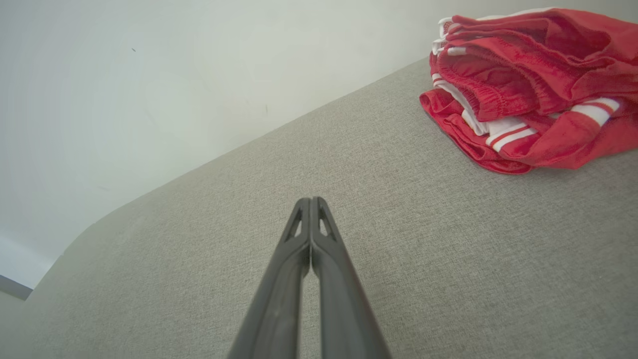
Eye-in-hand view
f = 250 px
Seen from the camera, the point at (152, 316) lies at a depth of 24.0 cm.
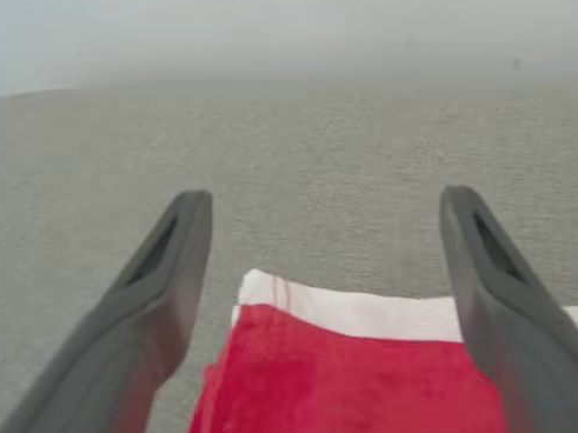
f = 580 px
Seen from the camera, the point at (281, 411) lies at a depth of 18.2 cm.
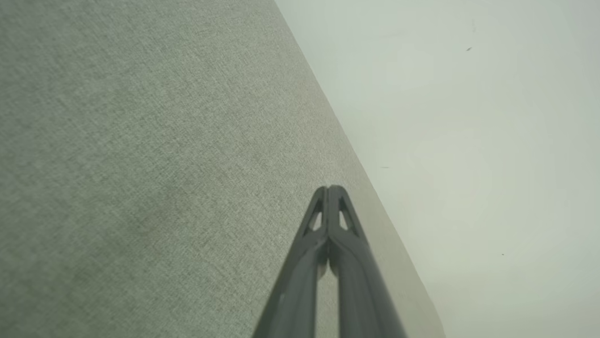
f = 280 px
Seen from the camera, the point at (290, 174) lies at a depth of 28.3 cm.
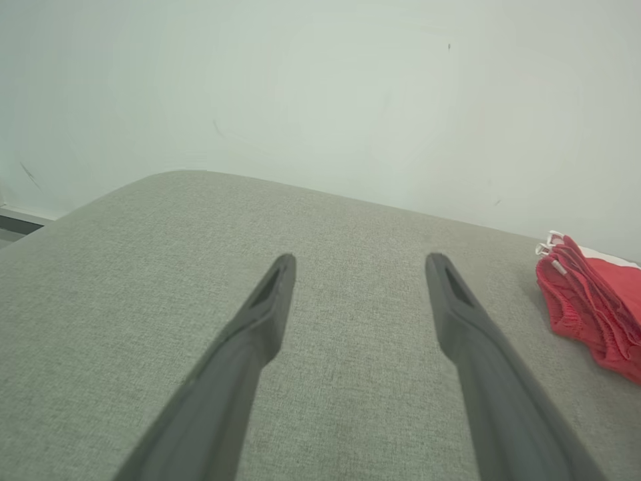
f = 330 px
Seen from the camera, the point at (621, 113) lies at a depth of 52.4 cm.
